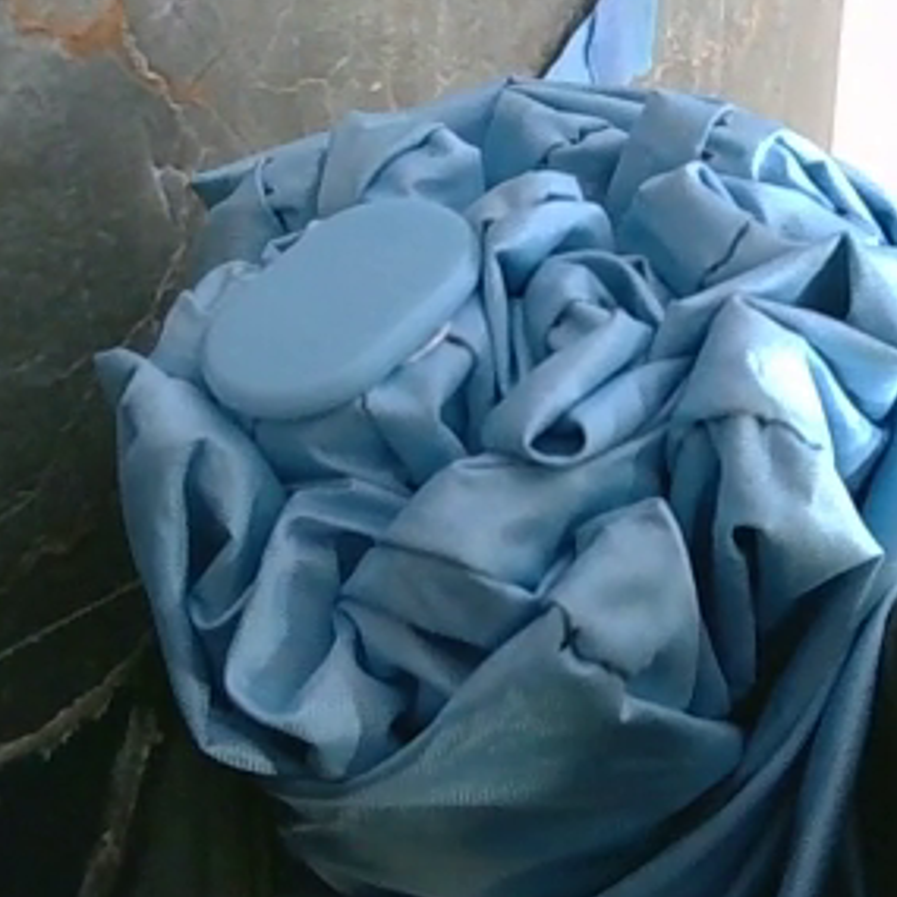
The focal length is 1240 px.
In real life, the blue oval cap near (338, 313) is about 24 mm long.
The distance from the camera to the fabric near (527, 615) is 83 mm.
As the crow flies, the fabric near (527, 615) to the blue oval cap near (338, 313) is 27 mm.
